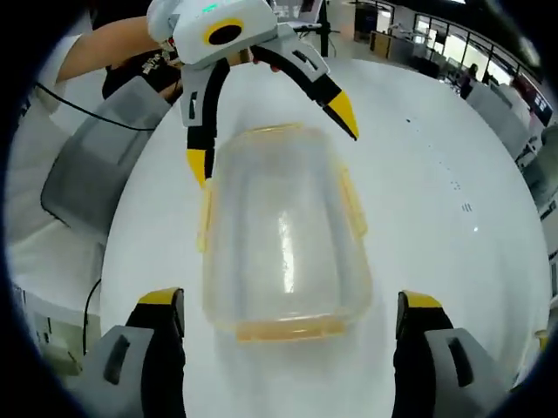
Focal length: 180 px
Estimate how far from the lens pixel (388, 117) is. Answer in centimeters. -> 29.3 centimeters
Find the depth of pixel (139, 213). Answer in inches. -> 8.9 inches
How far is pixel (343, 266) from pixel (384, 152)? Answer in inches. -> 7.4 inches
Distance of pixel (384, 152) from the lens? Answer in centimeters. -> 24.5 centimeters
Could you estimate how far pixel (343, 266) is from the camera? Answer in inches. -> 6.9 inches
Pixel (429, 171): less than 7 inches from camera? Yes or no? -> No
